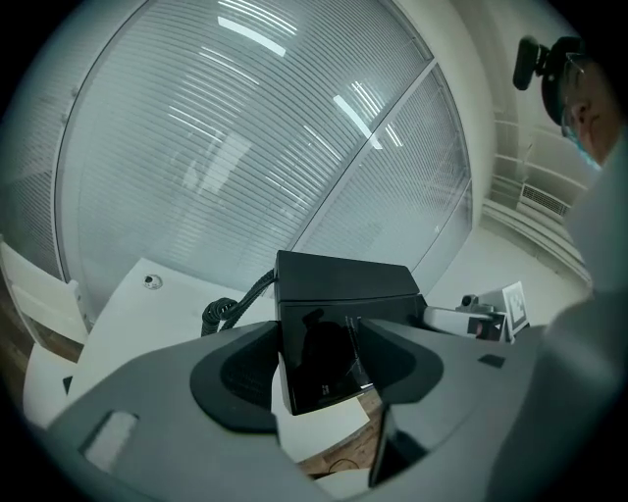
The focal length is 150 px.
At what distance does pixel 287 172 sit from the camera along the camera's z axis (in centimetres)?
45.9

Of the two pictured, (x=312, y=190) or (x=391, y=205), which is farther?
(x=391, y=205)

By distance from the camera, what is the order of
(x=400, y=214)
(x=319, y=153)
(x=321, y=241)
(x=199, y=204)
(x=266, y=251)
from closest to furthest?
(x=199, y=204), (x=319, y=153), (x=266, y=251), (x=321, y=241), (x=400, y=214)

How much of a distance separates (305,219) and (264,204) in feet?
0.549

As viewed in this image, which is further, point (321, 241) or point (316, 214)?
point (321, 241)

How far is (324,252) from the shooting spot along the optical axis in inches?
26.95

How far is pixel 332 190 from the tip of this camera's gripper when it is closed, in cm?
49.1

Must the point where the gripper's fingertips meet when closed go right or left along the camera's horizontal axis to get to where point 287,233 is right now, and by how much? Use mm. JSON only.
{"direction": "left", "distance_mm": 115}

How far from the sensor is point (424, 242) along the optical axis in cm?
101.6

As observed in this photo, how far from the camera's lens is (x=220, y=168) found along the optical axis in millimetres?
369

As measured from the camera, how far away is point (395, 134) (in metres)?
0.510

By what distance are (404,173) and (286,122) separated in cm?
60.0

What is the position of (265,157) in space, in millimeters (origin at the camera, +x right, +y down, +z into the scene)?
(-156, -293, 408)

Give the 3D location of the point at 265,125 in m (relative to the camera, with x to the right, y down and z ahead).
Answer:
(-0.150, -0.377, 0.358)

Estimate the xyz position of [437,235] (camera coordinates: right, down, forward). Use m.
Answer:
(1.056, -0.126, 1.069)

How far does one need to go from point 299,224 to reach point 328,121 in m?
0.391

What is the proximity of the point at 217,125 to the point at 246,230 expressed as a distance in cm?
35.2

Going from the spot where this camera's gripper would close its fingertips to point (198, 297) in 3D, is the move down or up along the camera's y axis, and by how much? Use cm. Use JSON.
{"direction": "down", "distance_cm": 10.4}

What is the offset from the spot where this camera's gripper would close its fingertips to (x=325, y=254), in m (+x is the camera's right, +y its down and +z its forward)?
(0.040, -0.034, 0.584)

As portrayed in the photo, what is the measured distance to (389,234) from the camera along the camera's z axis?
79.9 centimetres

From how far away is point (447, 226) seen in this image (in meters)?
1.090

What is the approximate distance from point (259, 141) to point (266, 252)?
0.396m

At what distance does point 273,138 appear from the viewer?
15.24 inches

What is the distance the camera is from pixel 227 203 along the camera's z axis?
1.409ft

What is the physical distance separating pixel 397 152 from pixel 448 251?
5.025 feet

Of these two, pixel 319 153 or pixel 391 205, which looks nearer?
pixel 319 153

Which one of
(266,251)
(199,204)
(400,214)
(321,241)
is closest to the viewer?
(199,204)
